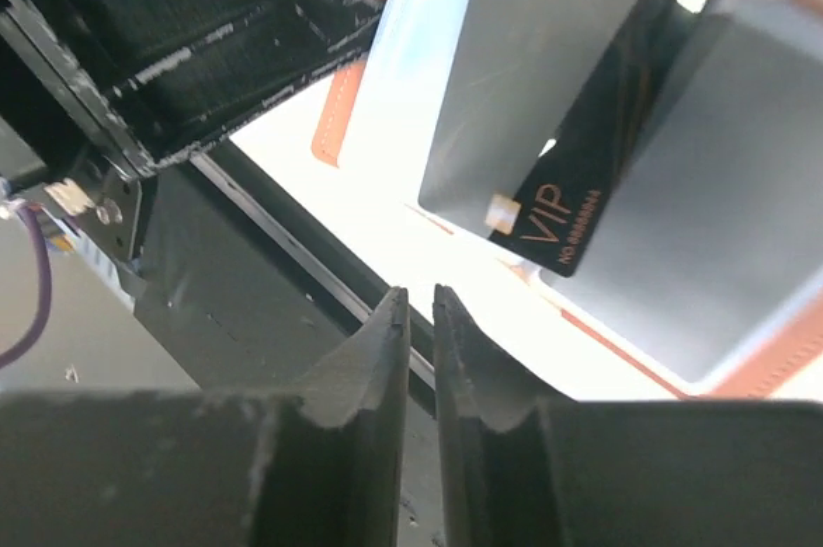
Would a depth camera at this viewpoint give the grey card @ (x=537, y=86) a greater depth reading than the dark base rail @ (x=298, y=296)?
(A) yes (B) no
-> B
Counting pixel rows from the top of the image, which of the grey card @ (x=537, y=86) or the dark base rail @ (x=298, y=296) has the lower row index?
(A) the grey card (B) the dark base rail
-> A
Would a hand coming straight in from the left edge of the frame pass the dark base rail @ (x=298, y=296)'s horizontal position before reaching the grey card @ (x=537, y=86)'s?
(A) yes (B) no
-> A
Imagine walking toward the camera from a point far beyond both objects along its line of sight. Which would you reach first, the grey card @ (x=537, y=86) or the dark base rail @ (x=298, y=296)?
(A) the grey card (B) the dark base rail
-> B
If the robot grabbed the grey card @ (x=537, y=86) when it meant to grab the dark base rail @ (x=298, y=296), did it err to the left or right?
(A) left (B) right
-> B
